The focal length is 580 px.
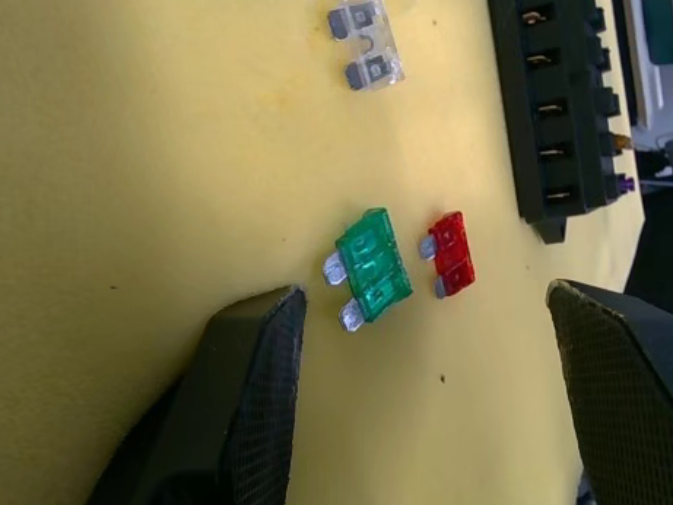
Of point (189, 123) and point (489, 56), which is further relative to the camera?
point (489, 56)

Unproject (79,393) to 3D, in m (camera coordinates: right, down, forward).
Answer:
(-0.028, 0.016, 0.065)

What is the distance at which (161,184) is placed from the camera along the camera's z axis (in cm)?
7.5

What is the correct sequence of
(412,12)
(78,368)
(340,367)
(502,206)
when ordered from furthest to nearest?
(502,206) > (412,12) > (340,367) > (78,368)

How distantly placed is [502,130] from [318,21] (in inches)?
4.04

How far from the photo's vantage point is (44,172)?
6.3 centimetres

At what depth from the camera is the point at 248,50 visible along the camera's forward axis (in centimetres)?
9.1

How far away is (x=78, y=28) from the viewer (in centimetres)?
6.8

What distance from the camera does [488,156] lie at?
17.5 cm

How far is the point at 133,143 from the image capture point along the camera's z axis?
7.2 cm

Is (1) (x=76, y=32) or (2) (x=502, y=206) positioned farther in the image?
(2) (x=502, y=206)

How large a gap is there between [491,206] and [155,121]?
0.119 meters

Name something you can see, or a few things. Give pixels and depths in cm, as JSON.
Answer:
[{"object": "green fuse", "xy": [374, 264], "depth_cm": 10.7}]

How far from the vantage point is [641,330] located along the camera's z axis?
67mm

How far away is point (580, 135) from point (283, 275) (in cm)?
13.7

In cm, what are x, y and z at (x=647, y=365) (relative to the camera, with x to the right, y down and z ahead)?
(3.6, 1.3, 6.3)

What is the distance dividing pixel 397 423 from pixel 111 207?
6.9cm

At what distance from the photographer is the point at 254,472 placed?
64 millimetres
